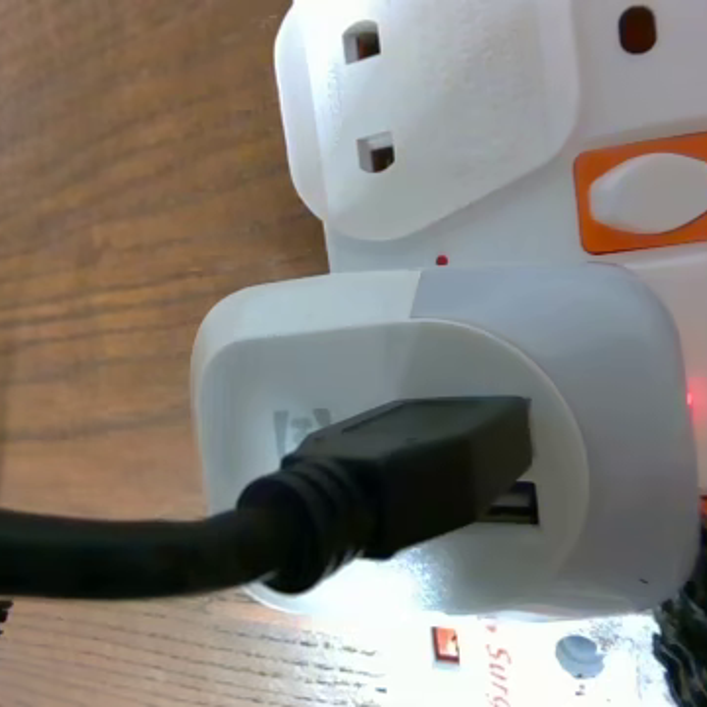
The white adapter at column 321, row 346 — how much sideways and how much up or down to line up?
The offset is 0.4 centimeters right and 3.8 centimeters up.
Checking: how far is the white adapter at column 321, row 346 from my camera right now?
That's 8.1 centimeters.
